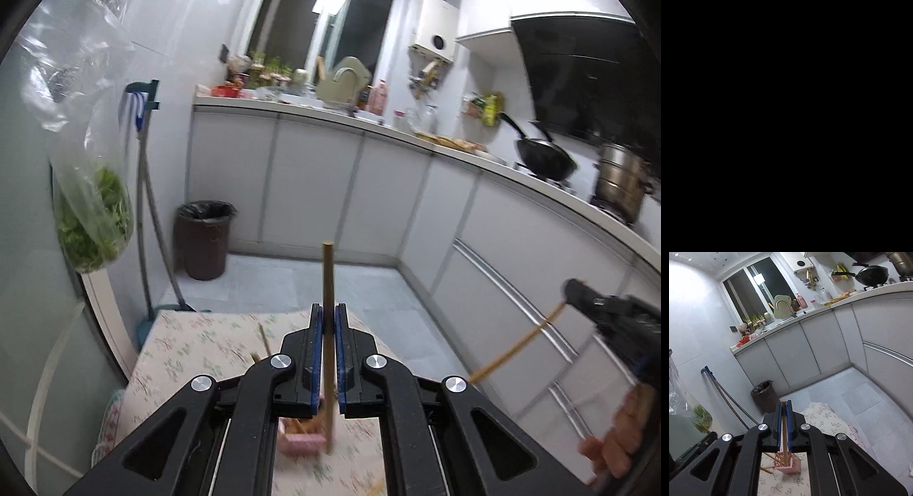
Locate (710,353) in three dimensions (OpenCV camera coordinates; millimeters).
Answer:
(-691, -180, 821)

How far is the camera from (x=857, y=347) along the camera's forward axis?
94.8 cm

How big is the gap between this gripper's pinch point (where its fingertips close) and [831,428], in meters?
0.444

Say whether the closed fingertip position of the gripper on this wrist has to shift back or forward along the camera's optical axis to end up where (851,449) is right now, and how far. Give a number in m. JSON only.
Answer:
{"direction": "back", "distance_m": 0.075}

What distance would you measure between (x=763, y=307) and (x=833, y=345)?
48.63 inches

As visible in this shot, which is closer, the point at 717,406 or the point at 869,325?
the point at 869,325

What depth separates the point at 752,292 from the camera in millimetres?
1484

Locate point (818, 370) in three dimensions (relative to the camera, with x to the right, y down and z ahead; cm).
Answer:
(32.3, -4.1, 131.5)

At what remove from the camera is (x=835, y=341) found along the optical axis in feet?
3.869

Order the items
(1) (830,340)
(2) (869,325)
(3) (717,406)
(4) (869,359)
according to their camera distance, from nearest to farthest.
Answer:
(2) (869,325), (3) (717,406), (4) (869,359), (1) (830,340)

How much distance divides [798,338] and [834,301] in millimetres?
586

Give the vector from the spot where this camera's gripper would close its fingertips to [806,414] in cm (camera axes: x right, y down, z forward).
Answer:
(9.2, 18.7, 48.0)

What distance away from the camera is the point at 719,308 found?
1.162m

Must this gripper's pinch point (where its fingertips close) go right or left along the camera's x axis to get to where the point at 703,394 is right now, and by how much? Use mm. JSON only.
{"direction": "left", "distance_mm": 577}

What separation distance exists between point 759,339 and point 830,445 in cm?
120.5

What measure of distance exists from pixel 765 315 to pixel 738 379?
41.70 inches

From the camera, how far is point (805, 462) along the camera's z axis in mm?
373

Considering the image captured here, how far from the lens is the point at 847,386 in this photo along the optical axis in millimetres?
1060

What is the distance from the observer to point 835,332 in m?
1.137

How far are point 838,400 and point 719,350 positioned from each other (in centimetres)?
122.3

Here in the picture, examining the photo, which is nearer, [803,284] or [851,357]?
[851,357]

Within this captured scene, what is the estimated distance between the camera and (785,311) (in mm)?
1385

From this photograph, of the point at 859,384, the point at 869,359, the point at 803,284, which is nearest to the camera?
the point at 869,359

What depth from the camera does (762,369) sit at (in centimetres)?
128.5

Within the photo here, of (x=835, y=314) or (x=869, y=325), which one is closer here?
(x=869, y=325)

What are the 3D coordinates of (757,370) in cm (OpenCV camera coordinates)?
(-37.9, -3.8, 129.0)

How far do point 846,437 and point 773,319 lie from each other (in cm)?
178.8
